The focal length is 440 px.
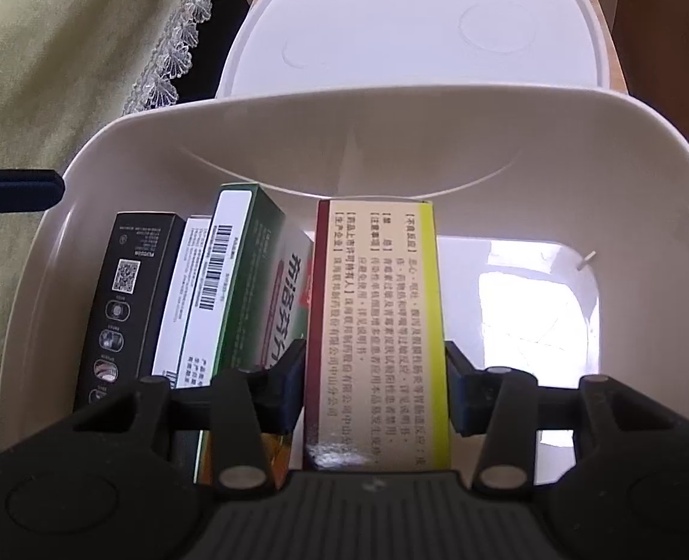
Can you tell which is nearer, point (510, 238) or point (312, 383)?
point (312, 383)

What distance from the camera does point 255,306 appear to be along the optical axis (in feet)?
0.614

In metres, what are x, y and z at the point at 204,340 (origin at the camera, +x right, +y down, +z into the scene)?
(-0.054, 0.024, 0.166)

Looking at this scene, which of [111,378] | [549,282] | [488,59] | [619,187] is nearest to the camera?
[619,187]

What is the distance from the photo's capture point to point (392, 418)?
0.113 m

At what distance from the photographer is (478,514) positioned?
5.2 cm

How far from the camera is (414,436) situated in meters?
0.111

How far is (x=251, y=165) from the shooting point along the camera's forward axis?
0.687 ft

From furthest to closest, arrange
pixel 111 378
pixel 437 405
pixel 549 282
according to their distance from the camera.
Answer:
pixel 549 282 → pixel 111 378 → pixel 437 405

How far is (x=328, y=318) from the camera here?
125 mm

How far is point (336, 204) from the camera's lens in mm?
141

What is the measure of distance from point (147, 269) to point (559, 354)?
0.683 feet

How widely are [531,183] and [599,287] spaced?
0.237 ft

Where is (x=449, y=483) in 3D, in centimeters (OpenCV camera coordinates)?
(1.5, 3.0, 5.8)

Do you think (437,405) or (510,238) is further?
(510,238)

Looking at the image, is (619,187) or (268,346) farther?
(268,346)

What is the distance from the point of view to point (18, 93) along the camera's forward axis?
0.966 ft

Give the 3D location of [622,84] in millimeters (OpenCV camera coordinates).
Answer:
(204, -141, 257)

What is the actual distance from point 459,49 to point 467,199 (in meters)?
0.153

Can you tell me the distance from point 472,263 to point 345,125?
4.11 inches

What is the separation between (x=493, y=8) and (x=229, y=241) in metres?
0.289

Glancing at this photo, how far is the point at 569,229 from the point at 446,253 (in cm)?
6.8

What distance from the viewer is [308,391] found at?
4.57 inches
